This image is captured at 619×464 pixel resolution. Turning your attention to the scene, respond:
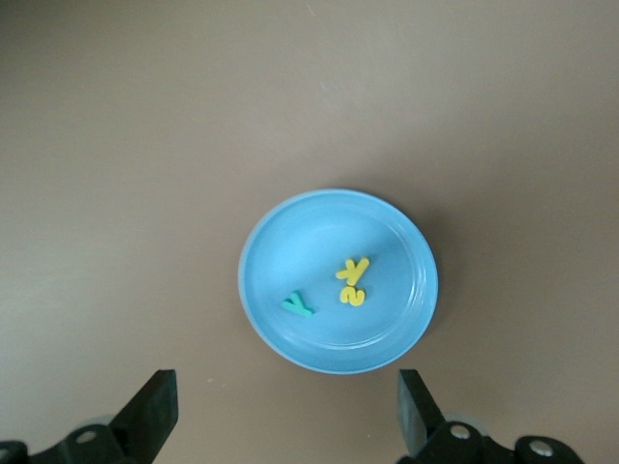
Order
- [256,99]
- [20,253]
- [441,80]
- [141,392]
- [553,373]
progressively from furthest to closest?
[20,253] > [553,373] > [256,99] > [441,80] > [141,392]

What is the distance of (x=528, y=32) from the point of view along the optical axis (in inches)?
12.43

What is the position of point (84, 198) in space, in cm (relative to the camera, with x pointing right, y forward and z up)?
(-25.3, 41.4, 4.2)

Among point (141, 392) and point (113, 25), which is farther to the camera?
point (113, 25)

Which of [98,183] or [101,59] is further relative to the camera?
[98,183]

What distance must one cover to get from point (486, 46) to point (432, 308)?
242 millimetres

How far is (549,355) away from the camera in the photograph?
15.21 inches

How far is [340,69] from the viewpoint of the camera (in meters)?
0.34

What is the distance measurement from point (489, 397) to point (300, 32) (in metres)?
0.42

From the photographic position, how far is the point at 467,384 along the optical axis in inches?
16.07

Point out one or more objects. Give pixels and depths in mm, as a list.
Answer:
- blue plate (387, 333): 392 mm

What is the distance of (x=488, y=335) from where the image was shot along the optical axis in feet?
1.28

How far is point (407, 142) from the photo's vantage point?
35.2cm

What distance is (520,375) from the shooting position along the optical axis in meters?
0.40

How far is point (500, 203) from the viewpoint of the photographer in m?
0.35

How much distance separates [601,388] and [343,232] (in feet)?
1.03

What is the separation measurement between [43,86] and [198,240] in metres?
0.23

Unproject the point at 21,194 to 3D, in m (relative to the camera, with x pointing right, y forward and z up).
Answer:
(-0.331, 0.423, 0.047)
